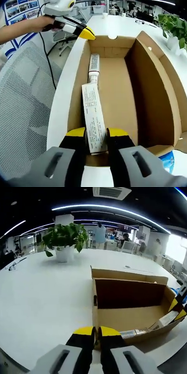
Question: Compare the long white carton at (92, 116) with the silver tube at (94, 65): which one is closer to the camera? Answer in a sentence.
Answer: The long white carton is closest.

Question: At what distance from the camera does the surface at (156, 56) appear, in cm? No need to be exact. Answer in a sentence.
Answer: That's 23 cm.

Question: In terms of distance from the camera, does the surface at (111, 131) exceed the surface at (118, 126)?
Answer: no

Question: What is the depth value of the surface at (42, 45), in cm? No need to be exact. Tell me briefly.
Answer: Somewhere near 142 cm.

Question: If you measured straight from the long white carton at (92, 116) to the surface at (51, 55) with a ruler, what would you get, in cm? No need to be exact. Answer in a sentence.
Answer: I get 212 cm.

Question: Which has the lower depth value, the surface at (164, 90) or the surface at (51, 55)? Answer in a sentence.
Answer: The surface at (164, 90) is nearer.

Question: Can you tell how far the surface at (166, 100) is from the camera, in cm? No need to be exact. Tell me briefly.
Answer: Roughly 10 cm from the viewpoint.

